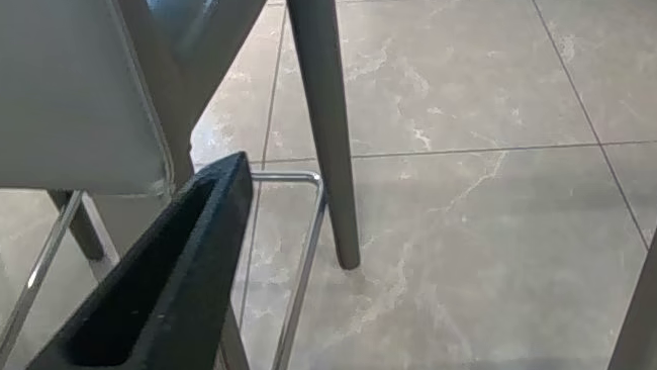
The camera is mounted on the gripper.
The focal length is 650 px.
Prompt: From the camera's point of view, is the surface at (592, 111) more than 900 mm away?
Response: Yes

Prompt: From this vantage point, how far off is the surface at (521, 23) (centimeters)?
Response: Somewhere near 149.6 cm.

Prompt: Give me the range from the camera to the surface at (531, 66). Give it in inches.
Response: Estimated at 53.5 in.

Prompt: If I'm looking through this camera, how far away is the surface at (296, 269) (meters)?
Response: Somewhere near 0.997 m.

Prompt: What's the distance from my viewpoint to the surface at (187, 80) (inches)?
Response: That's 14.0 in.

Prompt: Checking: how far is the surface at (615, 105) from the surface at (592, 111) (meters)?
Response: Straight line: 0.050 m.

